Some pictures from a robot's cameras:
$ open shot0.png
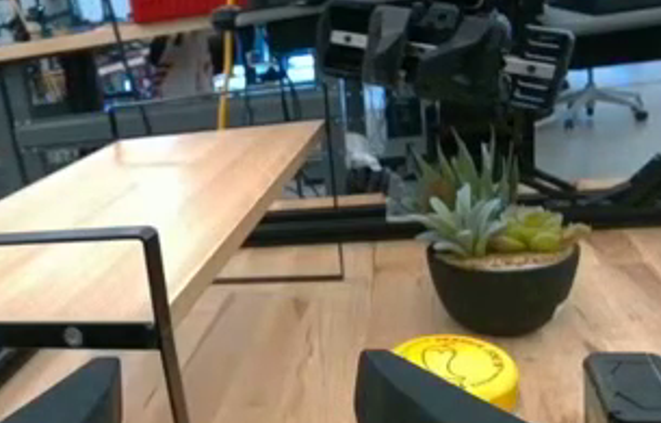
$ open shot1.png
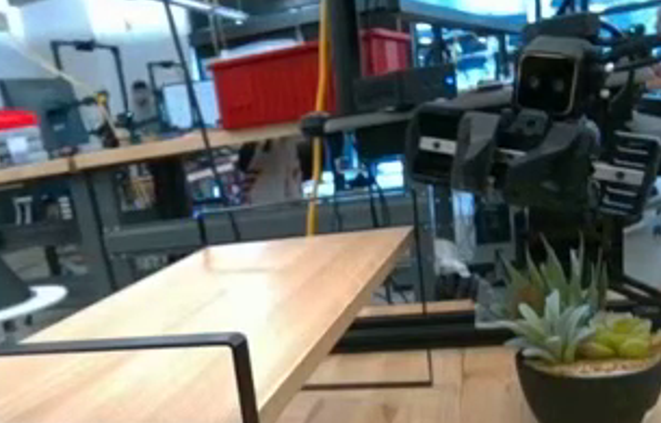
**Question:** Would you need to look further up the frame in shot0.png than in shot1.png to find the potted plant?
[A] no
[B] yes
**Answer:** B

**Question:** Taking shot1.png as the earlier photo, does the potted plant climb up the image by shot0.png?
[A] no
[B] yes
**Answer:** B

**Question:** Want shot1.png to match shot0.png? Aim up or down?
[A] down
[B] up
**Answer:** A

